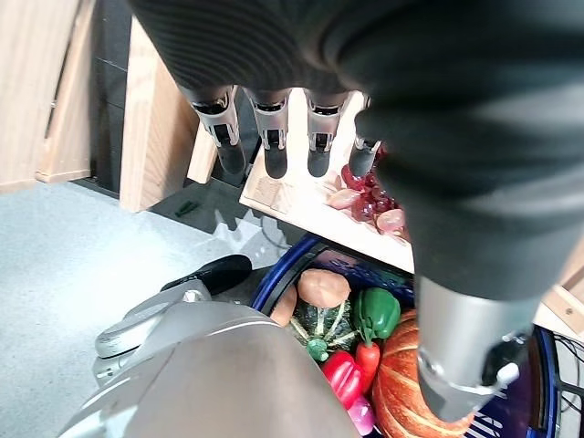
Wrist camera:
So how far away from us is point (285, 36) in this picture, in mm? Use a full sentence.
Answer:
The camera sees point (285, 36) at a depth of 59mm.
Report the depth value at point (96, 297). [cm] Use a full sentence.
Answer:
Seen from the camera, point (96, 297) lies at a depth of 59cm.
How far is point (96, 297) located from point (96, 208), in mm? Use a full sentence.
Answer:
Point (96, 297) and point (96, 208) sit about 185mm from each other.
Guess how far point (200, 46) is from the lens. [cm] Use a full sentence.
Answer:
In camera coordinates, point (200, 46) has a depth of 7cm.
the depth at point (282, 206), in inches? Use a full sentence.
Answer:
The depth of point (282, 206) is 9in.
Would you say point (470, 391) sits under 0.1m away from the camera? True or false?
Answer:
True.
